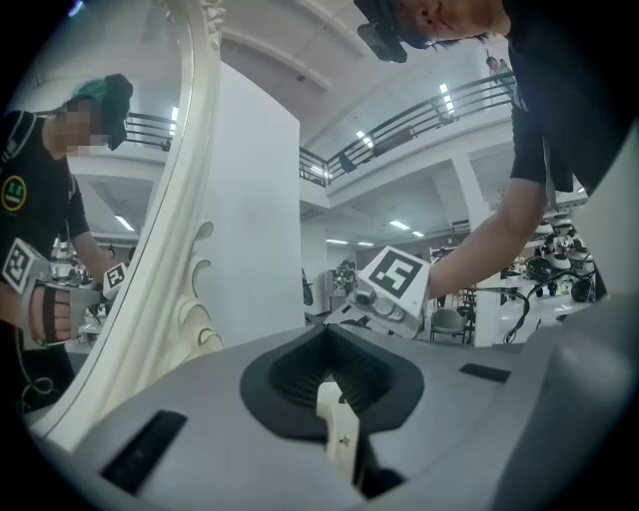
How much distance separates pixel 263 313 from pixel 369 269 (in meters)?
0.46

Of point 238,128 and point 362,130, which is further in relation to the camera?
point 362,130

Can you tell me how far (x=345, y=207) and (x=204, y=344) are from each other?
3.45 metres

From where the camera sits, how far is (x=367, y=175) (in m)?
2.58

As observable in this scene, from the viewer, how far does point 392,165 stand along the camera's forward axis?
2.21 m

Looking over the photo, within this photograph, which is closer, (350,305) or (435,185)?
(350,305)

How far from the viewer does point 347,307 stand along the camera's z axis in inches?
8.80

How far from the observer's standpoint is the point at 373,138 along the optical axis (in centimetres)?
257.8

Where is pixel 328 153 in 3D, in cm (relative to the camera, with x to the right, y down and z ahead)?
(20.0, -252.8, 340.2)

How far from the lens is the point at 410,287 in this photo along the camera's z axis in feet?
0.53

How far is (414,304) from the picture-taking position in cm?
15.0

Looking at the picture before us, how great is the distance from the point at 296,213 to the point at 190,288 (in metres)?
0.59

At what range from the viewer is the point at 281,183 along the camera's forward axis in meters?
0.65

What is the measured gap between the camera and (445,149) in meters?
1.51

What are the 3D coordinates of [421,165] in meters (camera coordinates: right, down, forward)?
(1.515, -1.326, 1.833)

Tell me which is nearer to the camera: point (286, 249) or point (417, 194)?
point (286, 249)

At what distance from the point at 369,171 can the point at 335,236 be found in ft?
7.44
